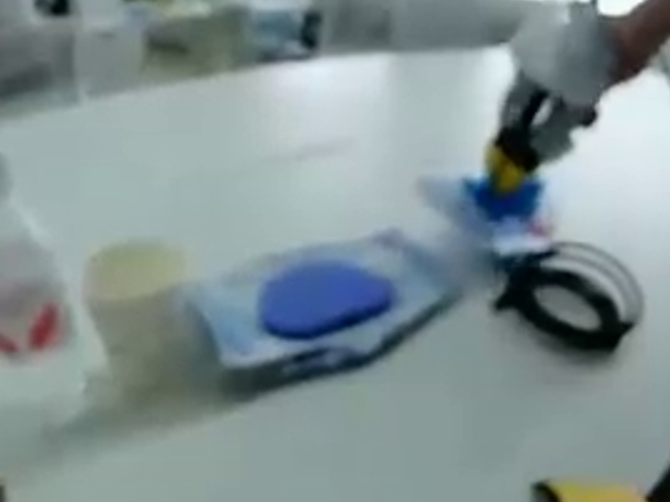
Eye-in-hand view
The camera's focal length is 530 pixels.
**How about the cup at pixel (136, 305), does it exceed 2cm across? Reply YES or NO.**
YES

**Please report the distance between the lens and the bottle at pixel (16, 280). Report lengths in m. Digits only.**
0.261

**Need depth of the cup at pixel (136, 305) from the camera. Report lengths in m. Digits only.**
0.299

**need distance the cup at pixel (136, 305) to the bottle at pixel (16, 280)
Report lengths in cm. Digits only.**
7.1

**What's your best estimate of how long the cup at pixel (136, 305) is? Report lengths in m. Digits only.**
0.098

